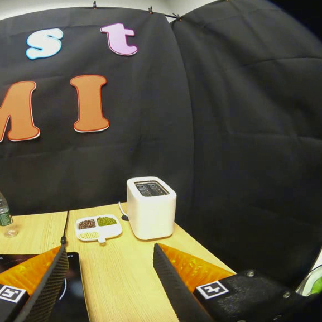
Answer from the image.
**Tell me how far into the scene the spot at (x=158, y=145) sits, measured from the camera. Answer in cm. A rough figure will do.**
~91 centimetres

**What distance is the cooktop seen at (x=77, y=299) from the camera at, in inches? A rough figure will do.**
~8 inches

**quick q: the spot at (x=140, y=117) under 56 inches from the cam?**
Yes

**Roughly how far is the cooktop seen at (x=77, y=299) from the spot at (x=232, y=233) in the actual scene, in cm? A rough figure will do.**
~77 centimetres

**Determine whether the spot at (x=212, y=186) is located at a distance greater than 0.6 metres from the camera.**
Yes

